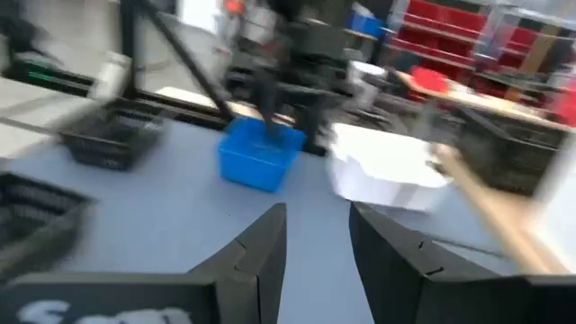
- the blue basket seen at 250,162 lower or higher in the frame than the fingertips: higher
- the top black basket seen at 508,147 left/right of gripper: right
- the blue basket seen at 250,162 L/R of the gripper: left
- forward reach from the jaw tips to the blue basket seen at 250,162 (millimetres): 302
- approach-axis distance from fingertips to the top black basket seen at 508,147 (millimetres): 151
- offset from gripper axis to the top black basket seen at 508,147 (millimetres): 184 right, then 21 down
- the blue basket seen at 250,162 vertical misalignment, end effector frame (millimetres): 92 down
